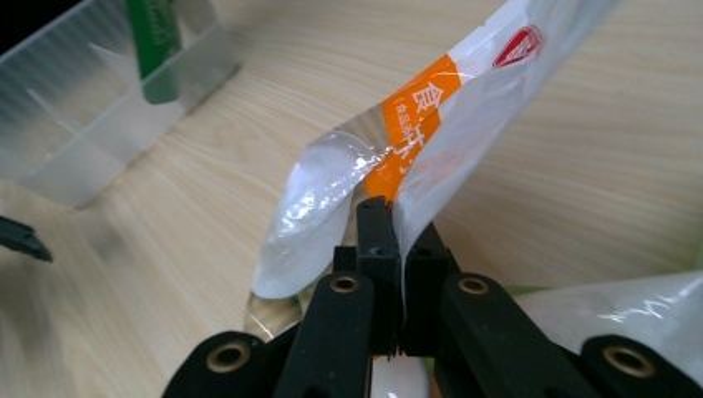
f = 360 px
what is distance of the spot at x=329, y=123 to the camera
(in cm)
It's about 27.9cm away.
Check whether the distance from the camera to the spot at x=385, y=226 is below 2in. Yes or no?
No
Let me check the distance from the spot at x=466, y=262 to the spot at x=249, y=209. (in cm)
That's roughly 15.0cm.
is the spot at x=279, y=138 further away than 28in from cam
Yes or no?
No
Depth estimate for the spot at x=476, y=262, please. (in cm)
The camera is 17.9cm from the spot at x=476, y=262.
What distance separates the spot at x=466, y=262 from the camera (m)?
0.181m.
